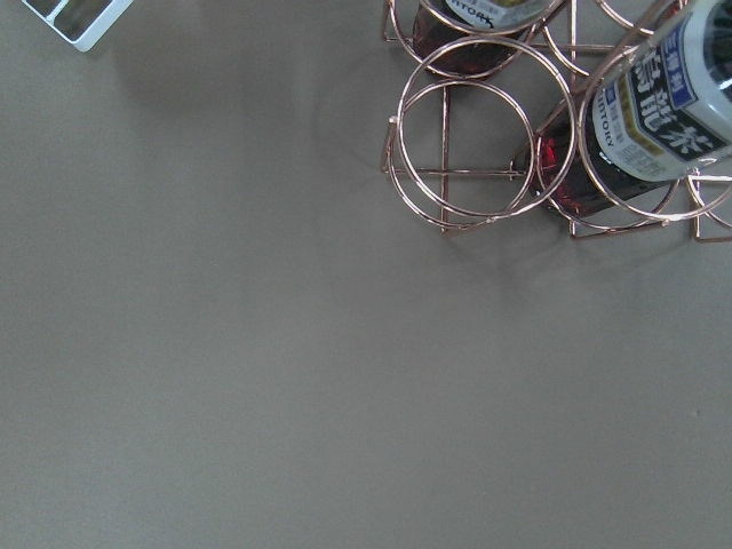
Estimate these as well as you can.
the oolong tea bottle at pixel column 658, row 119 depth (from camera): 20.7 centimetres
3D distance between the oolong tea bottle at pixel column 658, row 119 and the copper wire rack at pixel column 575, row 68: 16.8 centimetres
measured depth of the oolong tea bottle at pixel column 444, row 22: 24.7 centimetres
